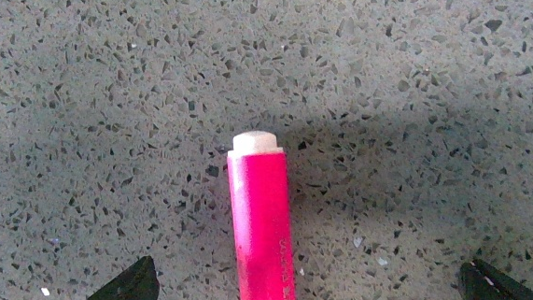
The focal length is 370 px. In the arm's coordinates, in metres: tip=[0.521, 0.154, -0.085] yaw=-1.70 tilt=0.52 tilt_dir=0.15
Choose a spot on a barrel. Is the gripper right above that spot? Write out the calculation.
Barrel: pixel (263, 283)
Spot straight below the gripper: (301, 269)
Offset right in the image ≈ -0.009 m
Offset up in the image ≈ -0.003 m
Image right, in the arm's axes = (cos(yaw), sin(yaw)) = (cos(-1.70), sin(-1.70)) = (-0.129, -0.992)
Image up, in the arm's axes = (-sin(yaw), cos(yaw)) = (0.992, -0.129)
Move = offset right × image right + offset up × image up = -0.009 × (-0.129, -0.992) + (-0.003) × (0.992, -0.129) = (-0.002, 0.009) m
Goal = tip + move = (0.521, 0.154) + (-0.002, 0.009) = (0.519, 0.163) m
Distance to move = √((-0.002)² + 0.009²) = 0.009 m
Lined up (within 0.02 m)? 0.009 < 0.02, so yes
